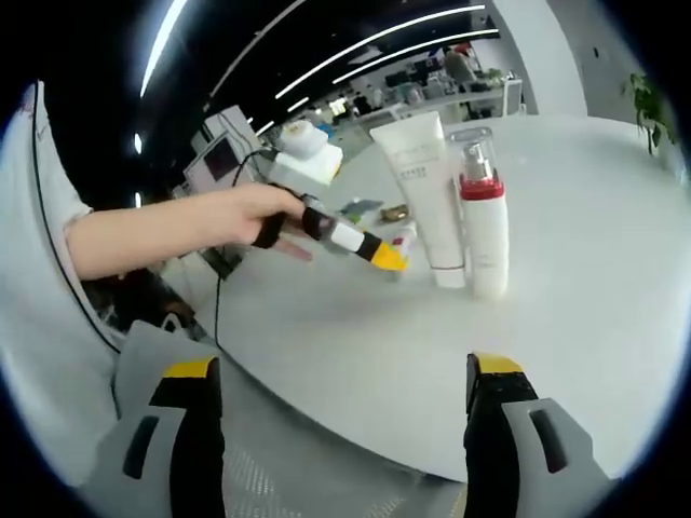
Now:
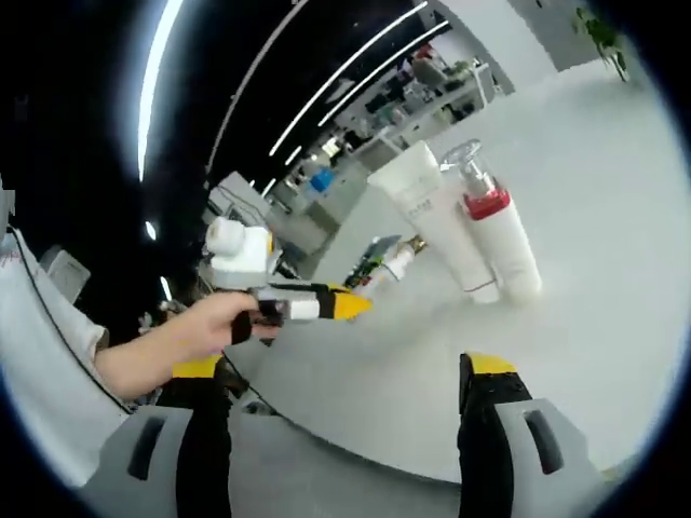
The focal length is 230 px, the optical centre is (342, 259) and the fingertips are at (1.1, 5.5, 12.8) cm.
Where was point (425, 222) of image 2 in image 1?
[415, 188]
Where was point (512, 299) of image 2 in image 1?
[475, 290]
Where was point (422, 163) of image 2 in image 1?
[429, 132]
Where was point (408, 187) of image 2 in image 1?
[409, 149]
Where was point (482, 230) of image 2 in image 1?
[467, 212]
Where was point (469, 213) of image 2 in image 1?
[460, 191]
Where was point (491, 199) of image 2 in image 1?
[486, 185]
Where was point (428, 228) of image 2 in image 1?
[415, 193]
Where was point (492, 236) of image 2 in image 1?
[476, 222]
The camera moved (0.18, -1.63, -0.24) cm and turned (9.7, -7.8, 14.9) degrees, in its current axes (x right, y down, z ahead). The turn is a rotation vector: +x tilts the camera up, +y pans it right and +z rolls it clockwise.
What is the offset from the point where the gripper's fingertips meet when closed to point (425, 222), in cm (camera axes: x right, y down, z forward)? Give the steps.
Match in image 1: (415, 188)
Lens distortion: too large to triangulate
Estimated depth ~ 18.9 cm
Right of the camera ~ 7.3 cm
Down from the camera ~ -3.2 cm
From the fingertips = (right, down, depth) - fingertips = (7.3, -3.2, 18.9) - (1.1, 5.5, 12.8) = (6.2, -8.7, 6.1) cm
Between the fingers? no
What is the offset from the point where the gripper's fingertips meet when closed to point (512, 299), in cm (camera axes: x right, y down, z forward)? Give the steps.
Match in image 1: (475, 290)
Lens distortion: too large to triangulate
Estimated depth ~ 19.0 cm
Right of the camera ~ 17.9 cm
Down from the camera ~ 4.2 cm
From the fingertips = (right, down, depth) - fingertips = (17.9, 4.2, 19.0) - (1.1, 5.5, 12.8) = (16.8, -1.3, 6.2) cm
Between the fingers? no
